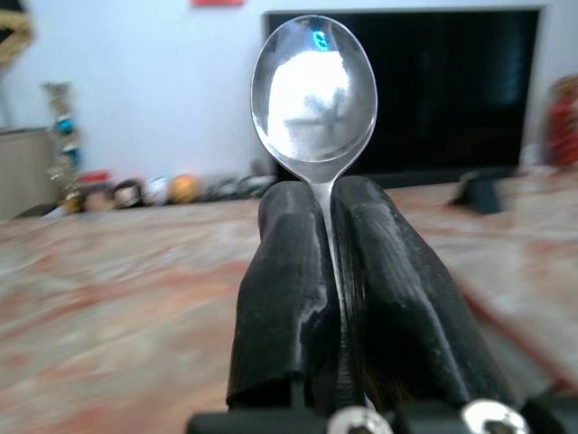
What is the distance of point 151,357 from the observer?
13.36 inches

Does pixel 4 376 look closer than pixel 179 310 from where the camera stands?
Yes

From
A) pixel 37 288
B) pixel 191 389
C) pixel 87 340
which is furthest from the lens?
pixel 37 288

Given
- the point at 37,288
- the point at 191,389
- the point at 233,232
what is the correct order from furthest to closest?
the point at 233,232
the point at 37,288
the point at 191,389

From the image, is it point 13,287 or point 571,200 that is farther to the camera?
point 571,200

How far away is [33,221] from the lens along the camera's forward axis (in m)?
0.872

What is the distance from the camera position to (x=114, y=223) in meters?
0.820

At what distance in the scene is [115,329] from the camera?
39.0 cm

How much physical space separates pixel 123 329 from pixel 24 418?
117 millimetres

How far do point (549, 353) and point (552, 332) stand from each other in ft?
0.083

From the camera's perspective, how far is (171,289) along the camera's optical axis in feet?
1.545

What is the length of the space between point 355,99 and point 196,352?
0.306 m

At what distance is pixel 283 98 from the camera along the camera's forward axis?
4.49 inches

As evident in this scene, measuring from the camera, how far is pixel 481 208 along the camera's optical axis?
0.725 m

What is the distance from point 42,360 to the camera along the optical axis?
0.347 m

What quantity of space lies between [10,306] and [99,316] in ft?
0.452

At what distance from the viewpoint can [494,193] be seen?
0.736 metres

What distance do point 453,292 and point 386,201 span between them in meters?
0.024

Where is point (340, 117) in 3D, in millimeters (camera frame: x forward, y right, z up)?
(112, 16, 29)

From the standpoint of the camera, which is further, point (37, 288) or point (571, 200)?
point (571, 200)

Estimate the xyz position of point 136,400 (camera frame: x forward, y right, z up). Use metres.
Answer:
(0.288, -0.121, -0.149)

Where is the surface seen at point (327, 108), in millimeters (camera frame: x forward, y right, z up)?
(112, 12, 32)

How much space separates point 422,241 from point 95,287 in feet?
1.694
